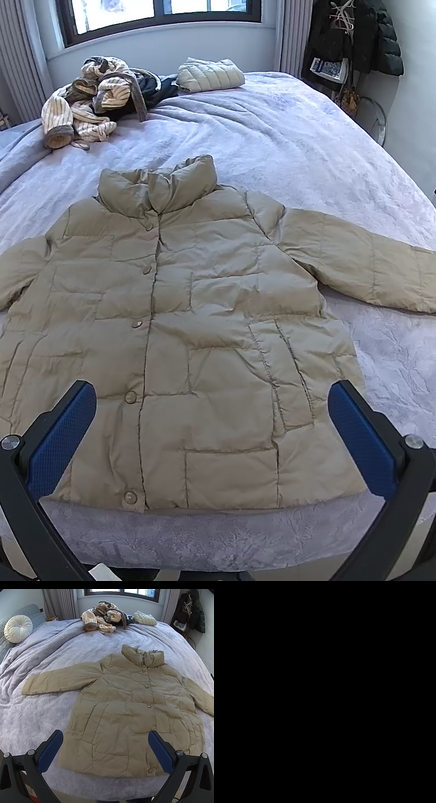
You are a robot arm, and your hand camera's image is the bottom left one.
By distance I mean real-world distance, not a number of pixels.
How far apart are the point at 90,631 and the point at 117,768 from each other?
3.125 ft

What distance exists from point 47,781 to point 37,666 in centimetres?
64.6

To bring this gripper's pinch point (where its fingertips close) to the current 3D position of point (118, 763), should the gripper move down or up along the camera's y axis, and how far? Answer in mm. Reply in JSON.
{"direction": "down", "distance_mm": 154}

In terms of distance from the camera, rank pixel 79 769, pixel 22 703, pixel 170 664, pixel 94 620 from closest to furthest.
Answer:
pixel 79 769 < pixel 22 703 < pixel 170 664 < pixel 94 620

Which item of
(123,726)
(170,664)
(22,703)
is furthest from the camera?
(170,664)

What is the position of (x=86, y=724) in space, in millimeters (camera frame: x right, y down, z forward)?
(-66, 94, 322)

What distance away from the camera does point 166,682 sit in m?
0.449

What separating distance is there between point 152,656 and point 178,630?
63.99 inches

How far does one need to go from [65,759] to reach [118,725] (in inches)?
8.03

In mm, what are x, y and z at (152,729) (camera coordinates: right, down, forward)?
(154, 111, 308)

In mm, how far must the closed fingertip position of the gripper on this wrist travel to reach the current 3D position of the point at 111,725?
200

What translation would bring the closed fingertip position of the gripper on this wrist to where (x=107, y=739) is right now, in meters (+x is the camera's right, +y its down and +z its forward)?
(0.005, 0.090, 0.164)

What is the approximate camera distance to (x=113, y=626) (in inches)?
28.29

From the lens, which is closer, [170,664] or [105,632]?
[170,664]

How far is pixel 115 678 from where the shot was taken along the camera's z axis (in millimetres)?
450

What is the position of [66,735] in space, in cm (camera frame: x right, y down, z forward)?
(-13.1, 12.9, 29.7)

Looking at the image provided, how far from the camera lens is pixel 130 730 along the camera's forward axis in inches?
12.18

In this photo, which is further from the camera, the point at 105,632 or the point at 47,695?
the point at 105,632

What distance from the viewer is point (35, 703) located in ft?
1.300

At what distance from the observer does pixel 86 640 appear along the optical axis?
2.249ft

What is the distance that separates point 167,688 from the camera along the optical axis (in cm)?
42.5

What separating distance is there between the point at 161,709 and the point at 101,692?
24.5 centimetres

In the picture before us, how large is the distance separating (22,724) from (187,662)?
1101 millimetres

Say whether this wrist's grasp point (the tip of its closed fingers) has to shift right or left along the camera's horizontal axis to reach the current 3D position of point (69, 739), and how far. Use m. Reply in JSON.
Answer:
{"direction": "left", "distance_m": 0.118}

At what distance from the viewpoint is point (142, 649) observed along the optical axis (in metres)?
0.609

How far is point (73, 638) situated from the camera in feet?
2.288

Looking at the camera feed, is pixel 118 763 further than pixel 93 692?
No
